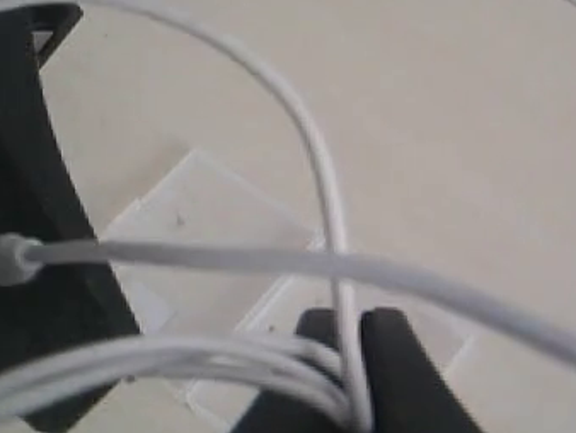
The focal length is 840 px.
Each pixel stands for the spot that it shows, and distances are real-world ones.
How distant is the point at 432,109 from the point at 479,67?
0.156 feet

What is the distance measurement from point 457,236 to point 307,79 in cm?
14.1

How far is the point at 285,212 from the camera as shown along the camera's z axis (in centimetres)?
46.5

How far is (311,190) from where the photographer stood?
474 mm

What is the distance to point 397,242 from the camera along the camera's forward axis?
1.485 feet

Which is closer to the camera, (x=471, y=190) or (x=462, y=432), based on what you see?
(x=462, y=432)

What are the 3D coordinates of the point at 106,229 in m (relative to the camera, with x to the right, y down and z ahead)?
(-0.098, 0.006, 0.468)

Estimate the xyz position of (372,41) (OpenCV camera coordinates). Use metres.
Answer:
(0.054, -0.113, 0.534)

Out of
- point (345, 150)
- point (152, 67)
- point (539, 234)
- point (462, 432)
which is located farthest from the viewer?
point (152, 67)

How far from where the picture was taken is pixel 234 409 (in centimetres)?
41.1

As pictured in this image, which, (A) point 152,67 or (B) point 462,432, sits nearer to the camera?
(B) point 462,432

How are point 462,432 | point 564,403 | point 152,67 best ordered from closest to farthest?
1. point 462,432
2. point 564,403
3. point 152,67

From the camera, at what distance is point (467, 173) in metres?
0.475

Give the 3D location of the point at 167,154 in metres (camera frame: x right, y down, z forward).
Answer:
(-0.070, -0.036, 0.493)

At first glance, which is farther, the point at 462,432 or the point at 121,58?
the point at 121,58

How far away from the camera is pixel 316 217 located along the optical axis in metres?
0.463

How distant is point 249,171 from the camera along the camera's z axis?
19.02 inches

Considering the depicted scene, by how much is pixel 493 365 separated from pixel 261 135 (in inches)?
7.36

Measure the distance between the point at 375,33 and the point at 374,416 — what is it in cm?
46.9

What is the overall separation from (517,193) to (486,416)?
129 millimetres

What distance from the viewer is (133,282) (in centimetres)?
44.9

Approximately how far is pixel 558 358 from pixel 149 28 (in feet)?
1.067

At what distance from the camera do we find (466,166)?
47.7 centimetres
